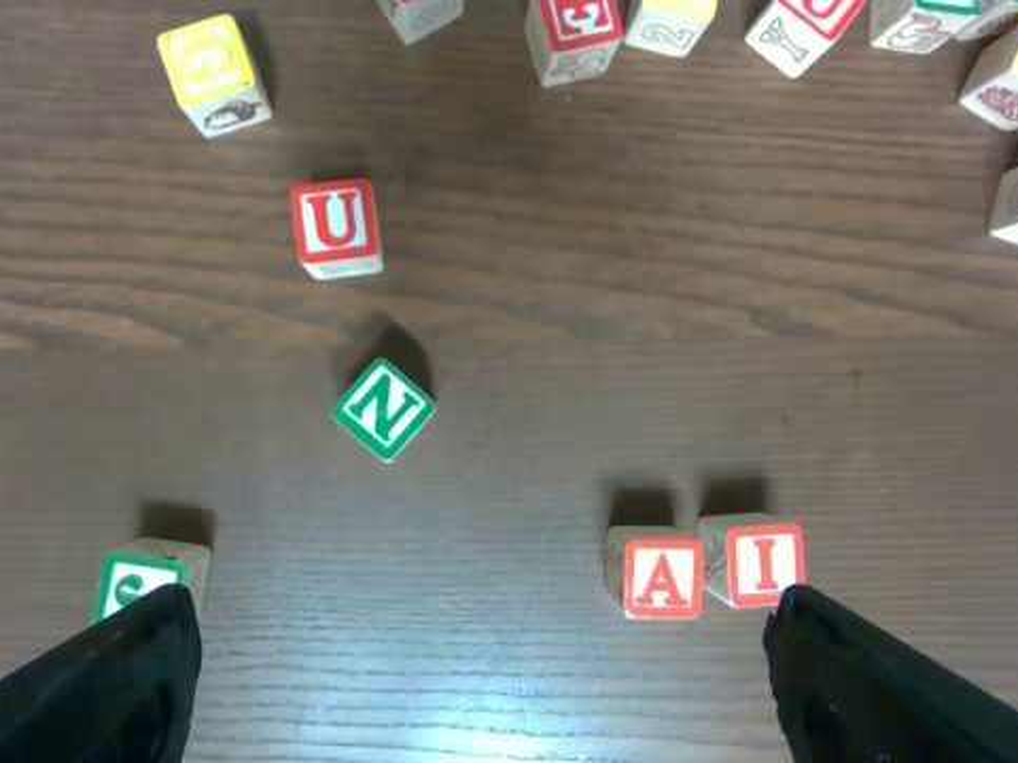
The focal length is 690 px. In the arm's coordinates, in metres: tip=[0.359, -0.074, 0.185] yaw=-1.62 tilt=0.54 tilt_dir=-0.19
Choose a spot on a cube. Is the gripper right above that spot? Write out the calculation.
Cube: at (338, 244)
Spot straight below the gripper: (437, 497)
Gap right in the picture ~ -0.039 m
Gap up in the picture ~ 0.096 m
Picture right, in the arm's axes = (cos(yaw), sin(yaw)) = (cos(-1.62), sin(-1.62)) = (-0.049, -0.999)
Picture up, in the arm's axes = (-sin(yaw), cos(yaw)) = (0.999, -0.049)
Move = gap right * picture right + gap up * picture up = -0.039 * (-0.049, -0.999) + 0.096 * (0.999, -0.049) = (0.098, 0.034) m
Goal = tip + move = (0.359, -0.074) + (0.098, 0.034) = (0.457, -0.040) m
Length of the move = sqrt(0.098**2 + 0.034**2) = 0.104 m
Lined up (within 0.02 m)? 0.104 >= 0.02, so no
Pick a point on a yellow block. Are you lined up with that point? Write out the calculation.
Yellow block: at (206, 60)
Spot straight below the gripper: (437, 497)
Gap right in the picture ~ -0.089 m
Gap up in the picture ~ 0.165 m
Picture right, in the arm's axes = (cos(yaw), sin(yaw)) = (cos(-1.62), sin(-1.62)) = (-0.049, -0.999)
Picture up, in the arm's axes = (-sin(yaw), cos(yaw)) = (0.999, -0.049)
Move = gap right * picture right + gap up * picture up = -0.089 * (-0.049, -0.999) + 0.165 * (0.999, -0.049) = (0.169, 0.081) m
Goal = tip + move = (0.359, -0.074) + (0.169, 0.081) = (0.528, 0.007) m
Length of the move = sqrt(0.169**2 + 0.081**2) = 0.187 m
Lined up (within 0.02 m)? 0.187 >= 0.02, so no
